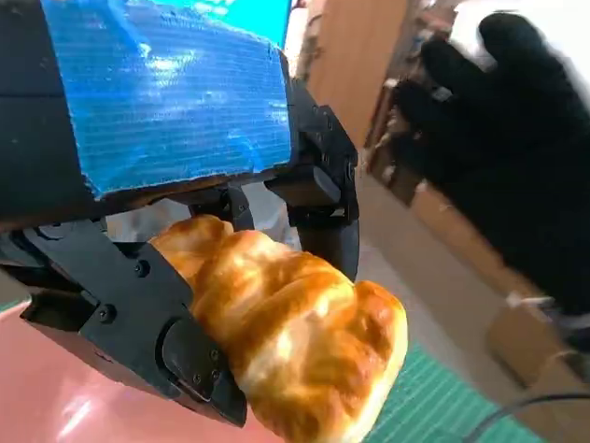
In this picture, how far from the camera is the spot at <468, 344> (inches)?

63.3 in

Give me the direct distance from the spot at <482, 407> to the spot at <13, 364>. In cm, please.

35.8 cm

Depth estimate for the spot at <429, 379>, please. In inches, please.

13.6 in

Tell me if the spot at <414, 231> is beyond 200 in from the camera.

no

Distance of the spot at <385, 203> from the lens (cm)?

302.3 cm

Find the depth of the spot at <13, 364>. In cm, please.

19.5 cm

